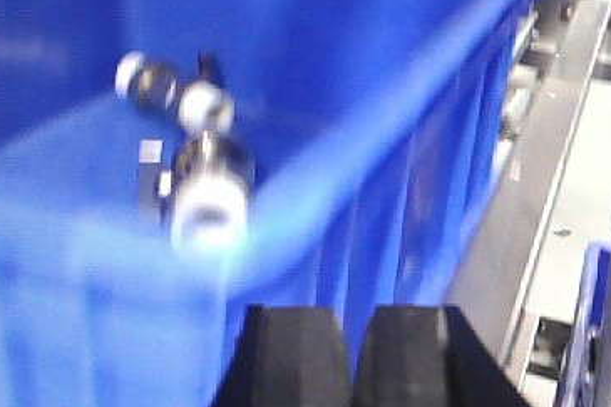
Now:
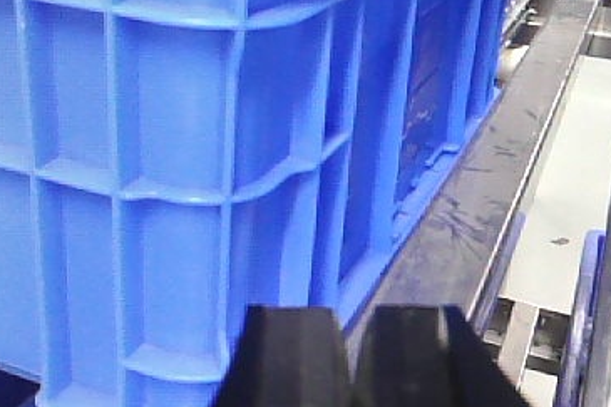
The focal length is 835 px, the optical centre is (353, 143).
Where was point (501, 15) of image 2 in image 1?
[498, 114]
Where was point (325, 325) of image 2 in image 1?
on the gripper
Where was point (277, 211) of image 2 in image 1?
out of view
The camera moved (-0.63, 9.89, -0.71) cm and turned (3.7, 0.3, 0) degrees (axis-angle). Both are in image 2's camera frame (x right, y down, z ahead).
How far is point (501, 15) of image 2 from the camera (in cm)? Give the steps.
Same point in image 1: (498, 114)
Lens distortion: small
Without the rotation = (498, 114) rotated by (-3.7, -0.3, 0) degrees = (493, 168)
Parallax in y = 168 - 15 = 153 px
Pixels from centre = 168 - 143 = 25 px
Depth = (focal length * move down - pixels from centre * move ahead) / parallax = (835 * 9.89 - 25 * (-0.71)) / 153 = (8258.15 - (-17.75)) / 153 = 8275.9 / 153 = 54.1 cm
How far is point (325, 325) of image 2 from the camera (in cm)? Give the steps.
Same point in image 1: it moves with the camera, so can't triangulate
Depth ≈ 10.5 cm
